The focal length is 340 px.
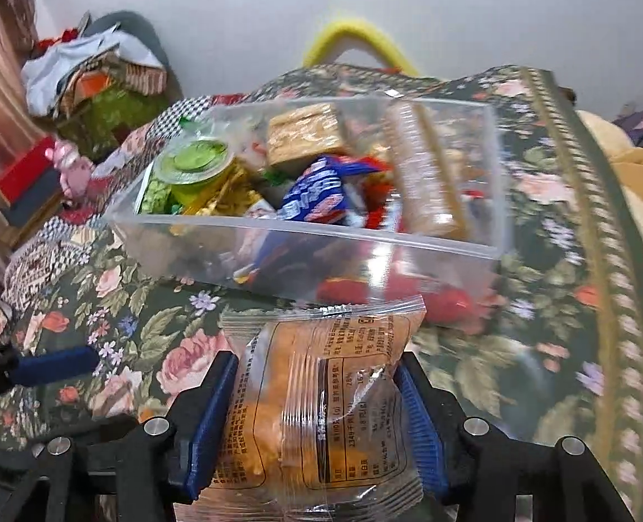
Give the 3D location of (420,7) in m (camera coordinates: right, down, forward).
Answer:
(0.381, -0.969, 1.012)

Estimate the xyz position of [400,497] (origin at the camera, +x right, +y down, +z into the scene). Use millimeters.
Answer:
(25, 74, 88)

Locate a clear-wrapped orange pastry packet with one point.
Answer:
(323, 409)

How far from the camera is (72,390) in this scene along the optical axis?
203 millimetres

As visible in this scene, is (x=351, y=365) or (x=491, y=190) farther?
(x=491, y=190)

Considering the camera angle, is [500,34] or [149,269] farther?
[500,34]

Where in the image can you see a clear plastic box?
(490, 175)

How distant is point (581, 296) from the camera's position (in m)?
0.176

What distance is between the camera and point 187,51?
1341 millimetres

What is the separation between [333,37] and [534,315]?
4.551ft

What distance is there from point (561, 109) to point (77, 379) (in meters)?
0.616

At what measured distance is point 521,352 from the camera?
164mm

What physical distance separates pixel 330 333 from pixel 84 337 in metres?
0.245

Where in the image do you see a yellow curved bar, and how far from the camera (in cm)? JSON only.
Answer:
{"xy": [356, 31], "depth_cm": 115.3}

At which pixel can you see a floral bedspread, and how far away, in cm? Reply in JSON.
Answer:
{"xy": [569, 253], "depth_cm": 20.0}

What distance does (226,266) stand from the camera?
212 millimetres

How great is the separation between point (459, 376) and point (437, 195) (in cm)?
9.7

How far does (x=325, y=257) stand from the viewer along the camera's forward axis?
171 millimetres

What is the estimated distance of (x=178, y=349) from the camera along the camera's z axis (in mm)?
209

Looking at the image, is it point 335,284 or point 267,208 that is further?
point 267,208

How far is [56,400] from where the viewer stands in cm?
19.3
